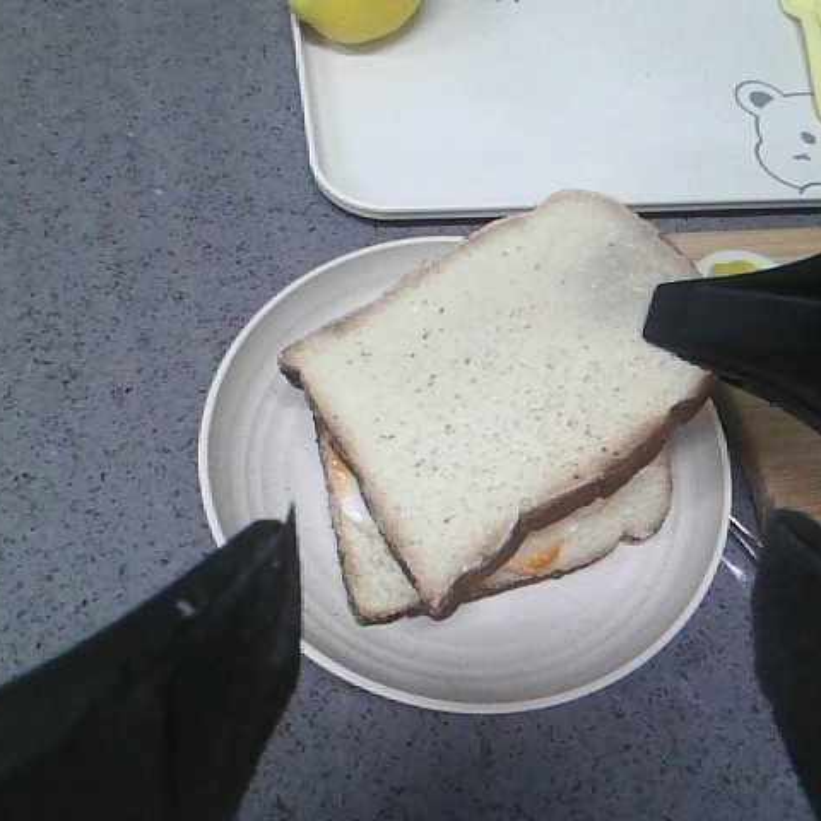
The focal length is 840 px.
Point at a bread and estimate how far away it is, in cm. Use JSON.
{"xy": [495, 394], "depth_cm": 29.0}
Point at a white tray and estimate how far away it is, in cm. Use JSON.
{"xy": [666, 103], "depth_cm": 49.0}
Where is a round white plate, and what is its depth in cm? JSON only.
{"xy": [541, 645], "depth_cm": 29.4}
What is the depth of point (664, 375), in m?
0.289
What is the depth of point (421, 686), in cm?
26.9
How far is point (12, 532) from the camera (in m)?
0.288
